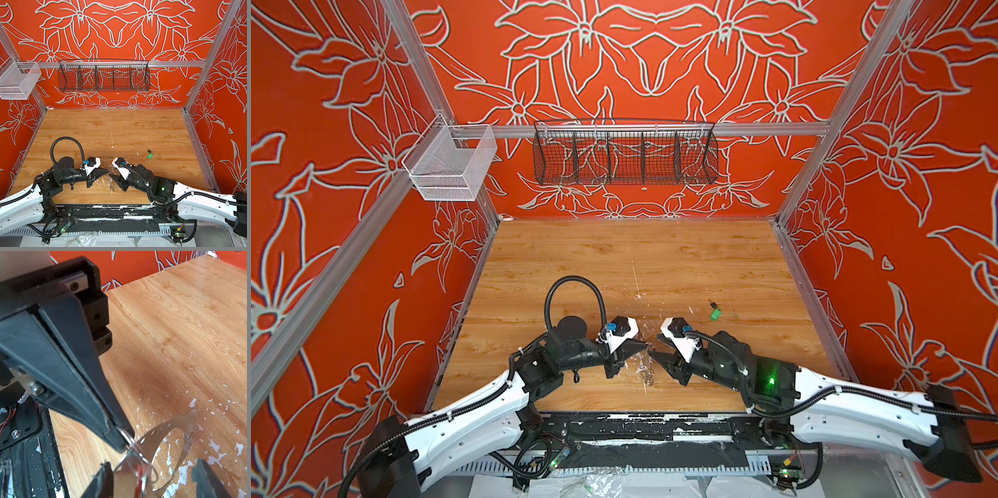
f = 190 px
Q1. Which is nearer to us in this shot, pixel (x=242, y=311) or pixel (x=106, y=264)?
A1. pixel (x=242, y=311)

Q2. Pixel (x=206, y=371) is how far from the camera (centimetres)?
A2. 35.8

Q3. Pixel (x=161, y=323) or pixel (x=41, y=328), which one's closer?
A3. pixel (x=41, y=328)

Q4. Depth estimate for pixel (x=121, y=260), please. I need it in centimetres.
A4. 65.1

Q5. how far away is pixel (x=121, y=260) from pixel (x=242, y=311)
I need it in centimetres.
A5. 44.1

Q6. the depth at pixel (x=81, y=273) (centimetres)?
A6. 12.8

